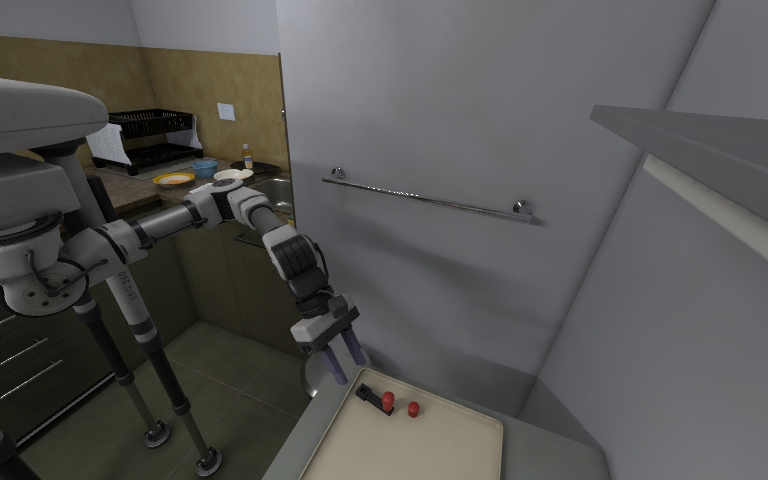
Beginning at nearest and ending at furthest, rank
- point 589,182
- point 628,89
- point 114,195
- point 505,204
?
point 628,89
point 589,182
point 505,204
point 114,195

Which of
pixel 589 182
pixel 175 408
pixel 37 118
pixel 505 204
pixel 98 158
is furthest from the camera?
pixel 98 158

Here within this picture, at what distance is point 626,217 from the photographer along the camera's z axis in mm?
706

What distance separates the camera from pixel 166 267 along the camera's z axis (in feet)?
5.304

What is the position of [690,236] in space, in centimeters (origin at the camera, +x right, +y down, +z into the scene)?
(48.0, -0.5, 47.8)

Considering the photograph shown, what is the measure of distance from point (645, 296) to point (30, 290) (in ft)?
3.421

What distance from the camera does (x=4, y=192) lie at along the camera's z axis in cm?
46.9

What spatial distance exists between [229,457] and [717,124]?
1.679m

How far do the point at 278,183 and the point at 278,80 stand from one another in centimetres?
54.0

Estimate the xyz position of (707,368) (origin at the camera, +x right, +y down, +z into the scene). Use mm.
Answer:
(412, 164, 389)

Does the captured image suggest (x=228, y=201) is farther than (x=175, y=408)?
No

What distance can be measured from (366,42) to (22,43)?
175.5 centimetres

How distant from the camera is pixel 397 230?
1.023m

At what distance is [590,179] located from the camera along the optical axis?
756 millimetres

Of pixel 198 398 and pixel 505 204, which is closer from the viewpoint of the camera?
pixel 505 204

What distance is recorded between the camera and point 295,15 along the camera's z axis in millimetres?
835

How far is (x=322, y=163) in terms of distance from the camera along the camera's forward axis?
1013 mm

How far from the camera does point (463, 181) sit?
87.1 centimetres

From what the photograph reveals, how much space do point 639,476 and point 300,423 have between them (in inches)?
21.88

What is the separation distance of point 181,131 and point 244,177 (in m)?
0.699

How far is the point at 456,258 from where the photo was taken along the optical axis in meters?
0.990

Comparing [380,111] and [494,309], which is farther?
[494,309]

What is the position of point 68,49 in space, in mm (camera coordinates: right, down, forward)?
(-1593, -962, 1540)
